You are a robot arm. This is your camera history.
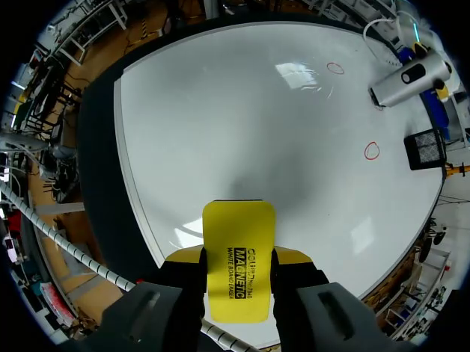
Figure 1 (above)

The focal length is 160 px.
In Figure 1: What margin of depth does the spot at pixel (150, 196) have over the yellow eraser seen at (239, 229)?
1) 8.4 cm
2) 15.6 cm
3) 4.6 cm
1
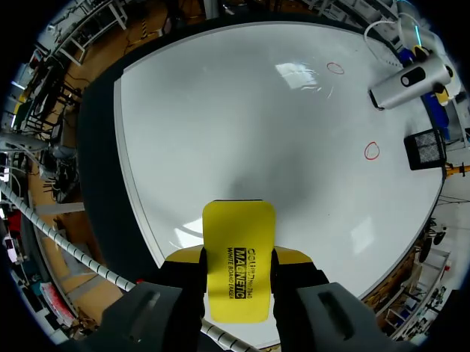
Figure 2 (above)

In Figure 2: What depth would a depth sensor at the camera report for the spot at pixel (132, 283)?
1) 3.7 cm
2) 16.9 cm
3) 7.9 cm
2
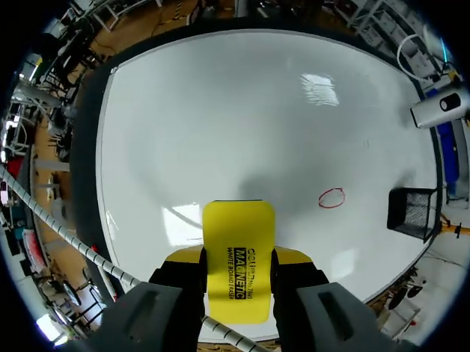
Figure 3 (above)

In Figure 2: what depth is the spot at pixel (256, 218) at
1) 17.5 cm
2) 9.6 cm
2
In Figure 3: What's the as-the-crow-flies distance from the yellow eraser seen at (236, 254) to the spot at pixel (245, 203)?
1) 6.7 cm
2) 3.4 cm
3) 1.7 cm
2
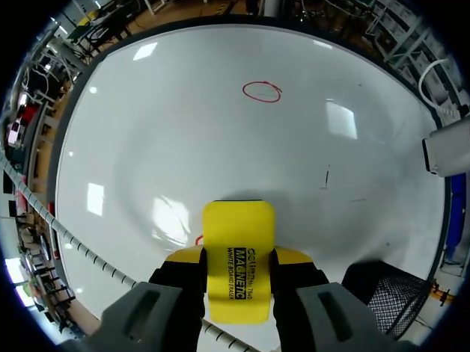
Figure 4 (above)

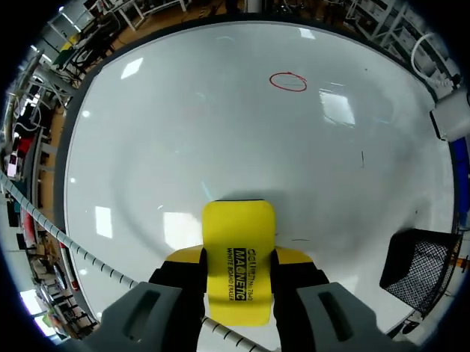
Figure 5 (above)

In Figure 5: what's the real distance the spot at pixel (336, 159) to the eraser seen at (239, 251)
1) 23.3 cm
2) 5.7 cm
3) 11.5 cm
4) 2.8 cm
3
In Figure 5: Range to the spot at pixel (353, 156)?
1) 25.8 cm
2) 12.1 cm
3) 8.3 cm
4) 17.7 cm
2
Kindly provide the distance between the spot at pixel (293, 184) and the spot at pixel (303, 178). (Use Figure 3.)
1.6 cm
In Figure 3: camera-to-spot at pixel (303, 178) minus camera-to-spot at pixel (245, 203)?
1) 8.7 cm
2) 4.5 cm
1
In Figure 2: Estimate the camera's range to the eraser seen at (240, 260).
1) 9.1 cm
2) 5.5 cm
1
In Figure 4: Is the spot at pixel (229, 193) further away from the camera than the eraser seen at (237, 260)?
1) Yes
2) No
1
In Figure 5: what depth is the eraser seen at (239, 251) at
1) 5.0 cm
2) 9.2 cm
2
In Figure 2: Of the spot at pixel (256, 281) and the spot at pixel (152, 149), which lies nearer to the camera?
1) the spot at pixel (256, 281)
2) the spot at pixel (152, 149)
1
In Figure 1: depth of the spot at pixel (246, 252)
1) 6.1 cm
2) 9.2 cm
2
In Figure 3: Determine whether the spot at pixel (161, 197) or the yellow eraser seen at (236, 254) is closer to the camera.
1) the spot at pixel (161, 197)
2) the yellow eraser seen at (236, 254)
2
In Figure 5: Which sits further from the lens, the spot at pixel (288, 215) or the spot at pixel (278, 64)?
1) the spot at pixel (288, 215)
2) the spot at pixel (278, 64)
2
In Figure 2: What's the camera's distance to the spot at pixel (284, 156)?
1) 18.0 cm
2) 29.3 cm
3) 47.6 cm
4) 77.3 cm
1
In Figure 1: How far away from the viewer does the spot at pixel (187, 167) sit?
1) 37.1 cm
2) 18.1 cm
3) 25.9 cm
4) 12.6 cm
2
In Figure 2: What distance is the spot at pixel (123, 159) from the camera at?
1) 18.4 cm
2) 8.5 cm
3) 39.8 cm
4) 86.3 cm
1
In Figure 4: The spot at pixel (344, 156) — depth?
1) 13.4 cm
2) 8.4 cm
1
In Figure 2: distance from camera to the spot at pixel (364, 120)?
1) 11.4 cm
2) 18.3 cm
2
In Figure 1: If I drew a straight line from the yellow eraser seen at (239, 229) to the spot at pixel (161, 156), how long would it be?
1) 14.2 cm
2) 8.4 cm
1
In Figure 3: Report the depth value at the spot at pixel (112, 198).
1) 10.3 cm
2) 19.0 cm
2
